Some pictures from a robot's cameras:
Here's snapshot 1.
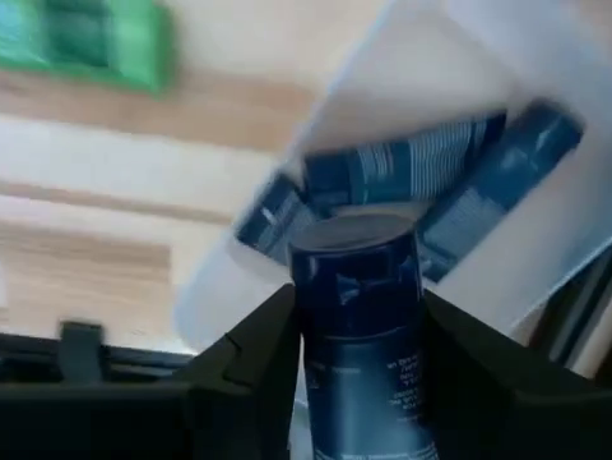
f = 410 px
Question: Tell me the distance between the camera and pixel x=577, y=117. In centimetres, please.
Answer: 19.7 cm.

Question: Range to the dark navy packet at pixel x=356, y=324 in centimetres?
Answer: 8.0 cm.

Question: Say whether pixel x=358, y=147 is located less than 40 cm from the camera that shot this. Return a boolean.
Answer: True

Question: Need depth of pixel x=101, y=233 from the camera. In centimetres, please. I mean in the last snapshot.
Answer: 23.1 cm.

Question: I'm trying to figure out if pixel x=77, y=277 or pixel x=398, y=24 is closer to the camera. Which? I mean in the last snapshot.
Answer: Pixel x=398, y=24.

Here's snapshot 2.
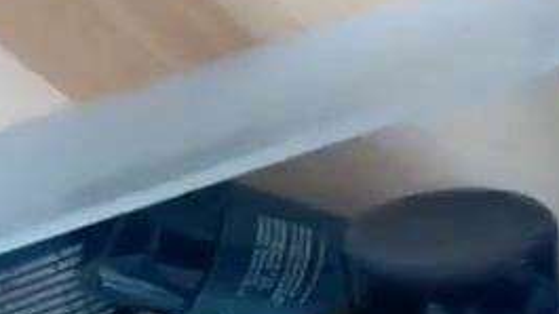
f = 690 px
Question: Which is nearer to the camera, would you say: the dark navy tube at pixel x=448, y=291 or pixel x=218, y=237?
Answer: The dark navy tube at pixel x=448, y=291.

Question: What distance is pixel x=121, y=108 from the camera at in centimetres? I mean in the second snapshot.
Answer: 13.9 cm.

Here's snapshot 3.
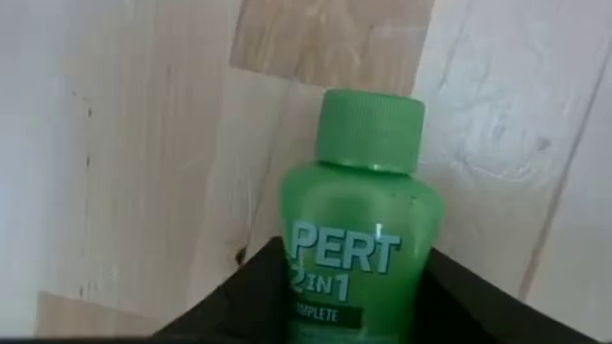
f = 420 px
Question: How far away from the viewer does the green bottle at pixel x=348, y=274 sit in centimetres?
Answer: 7.6 cm.

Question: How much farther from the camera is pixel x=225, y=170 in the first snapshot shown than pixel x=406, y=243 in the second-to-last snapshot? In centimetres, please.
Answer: 12.9 cm.

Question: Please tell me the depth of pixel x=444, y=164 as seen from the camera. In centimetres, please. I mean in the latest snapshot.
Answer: 8.2 cm.

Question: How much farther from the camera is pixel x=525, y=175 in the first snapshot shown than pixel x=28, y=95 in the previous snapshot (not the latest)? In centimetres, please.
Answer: 4.4 cm.

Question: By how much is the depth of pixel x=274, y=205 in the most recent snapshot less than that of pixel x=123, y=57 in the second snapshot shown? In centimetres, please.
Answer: 5.1 cm.

